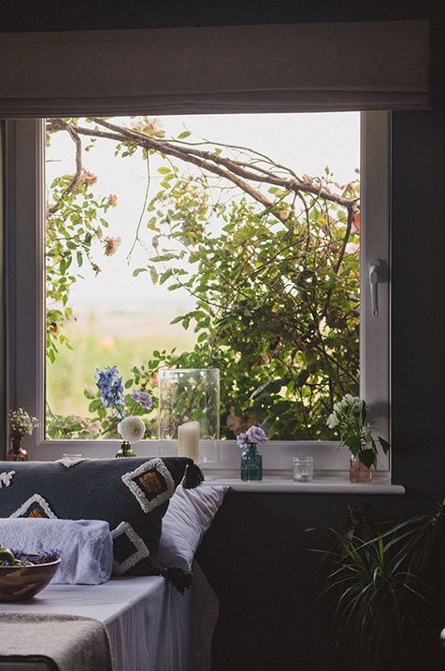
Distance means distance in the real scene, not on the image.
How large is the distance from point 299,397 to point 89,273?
3.14 feet

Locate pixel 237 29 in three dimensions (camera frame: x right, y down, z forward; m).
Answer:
(0.06, -1.11, 3.51)

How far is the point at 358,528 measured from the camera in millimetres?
3338

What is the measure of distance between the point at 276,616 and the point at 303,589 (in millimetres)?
139

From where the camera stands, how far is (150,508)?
2.96 meters

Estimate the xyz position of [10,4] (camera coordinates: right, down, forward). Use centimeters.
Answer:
(-80, -126, 366)

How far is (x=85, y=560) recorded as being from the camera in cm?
275

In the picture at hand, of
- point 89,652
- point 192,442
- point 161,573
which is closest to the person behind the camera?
point 89,652

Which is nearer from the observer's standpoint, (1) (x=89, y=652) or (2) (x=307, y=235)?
(1) (x=89, y=652)

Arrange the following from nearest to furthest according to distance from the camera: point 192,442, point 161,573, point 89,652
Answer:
1. point 89,652
2. point 161,573
3. point 192,442

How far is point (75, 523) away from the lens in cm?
282

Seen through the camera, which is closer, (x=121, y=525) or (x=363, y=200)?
(x=121, y=525)

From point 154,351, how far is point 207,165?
29.5 inches

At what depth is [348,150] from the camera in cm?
367

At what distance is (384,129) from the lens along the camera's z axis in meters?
3.58

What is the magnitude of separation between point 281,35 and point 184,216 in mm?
759

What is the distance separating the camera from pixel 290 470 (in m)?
3.63

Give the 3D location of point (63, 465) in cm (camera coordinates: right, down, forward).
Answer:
(-51, 42, 311)

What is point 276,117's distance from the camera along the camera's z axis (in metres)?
3.71

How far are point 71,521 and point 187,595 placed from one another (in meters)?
0.58

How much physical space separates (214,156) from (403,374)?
1.11 meters

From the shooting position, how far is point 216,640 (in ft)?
11.4
